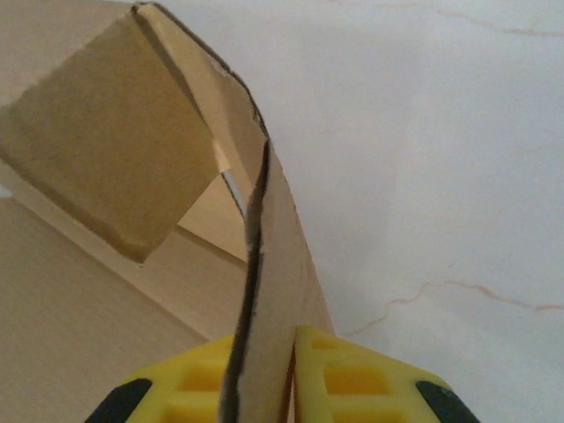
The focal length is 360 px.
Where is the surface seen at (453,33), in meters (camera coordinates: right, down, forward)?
(0.117, -0.121, 0.244)

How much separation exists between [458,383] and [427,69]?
190 millimetres

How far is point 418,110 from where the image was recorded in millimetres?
230

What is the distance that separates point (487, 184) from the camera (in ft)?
0.650

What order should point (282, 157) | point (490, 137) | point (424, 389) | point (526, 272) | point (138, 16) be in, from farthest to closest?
point (282, 157), point (490, 137), point (526, 272), point (138, 16), point (424, 389)

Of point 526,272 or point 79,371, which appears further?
point 79,371

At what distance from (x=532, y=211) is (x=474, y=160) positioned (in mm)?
40

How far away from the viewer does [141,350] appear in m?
0.205

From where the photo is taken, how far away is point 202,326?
204mm

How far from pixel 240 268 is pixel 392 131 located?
0.129 metres

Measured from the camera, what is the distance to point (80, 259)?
0.252 meters

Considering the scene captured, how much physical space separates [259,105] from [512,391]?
0.231m

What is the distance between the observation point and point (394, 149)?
224 mm

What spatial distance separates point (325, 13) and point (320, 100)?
0.289ft

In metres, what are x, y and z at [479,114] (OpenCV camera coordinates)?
(0.118, -0.058, 0.216)

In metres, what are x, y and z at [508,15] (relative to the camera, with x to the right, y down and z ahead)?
(0.149, -0.129, 0.236)

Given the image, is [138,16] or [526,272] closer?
[138,16]

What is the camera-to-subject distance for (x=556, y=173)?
0.189 meters

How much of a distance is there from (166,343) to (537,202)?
215 millimetres

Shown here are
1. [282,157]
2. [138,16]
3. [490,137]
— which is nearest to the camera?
[138,16]

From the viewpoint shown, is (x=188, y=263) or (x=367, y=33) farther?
(x=367, y=33)

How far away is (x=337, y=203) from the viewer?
0.222m

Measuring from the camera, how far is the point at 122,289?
0.227 metres
